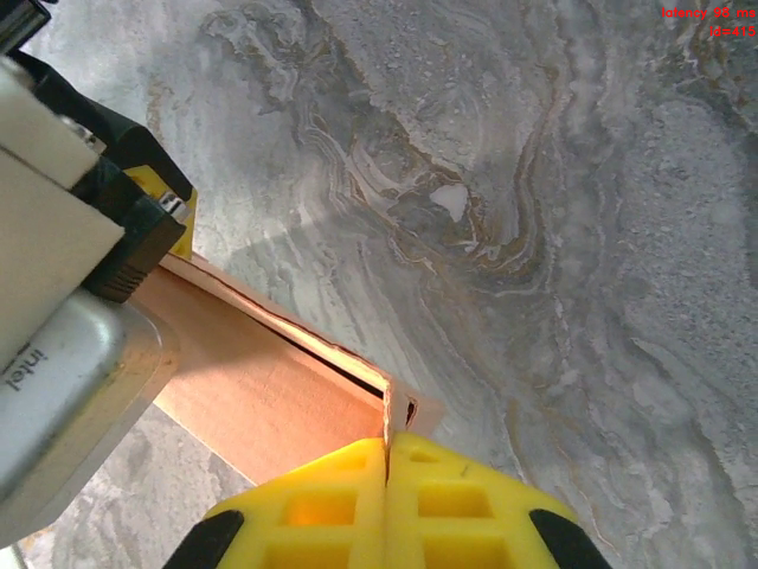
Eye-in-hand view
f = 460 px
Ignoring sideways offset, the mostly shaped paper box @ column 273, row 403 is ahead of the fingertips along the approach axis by 0.028 meters.
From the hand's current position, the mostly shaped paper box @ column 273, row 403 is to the left.
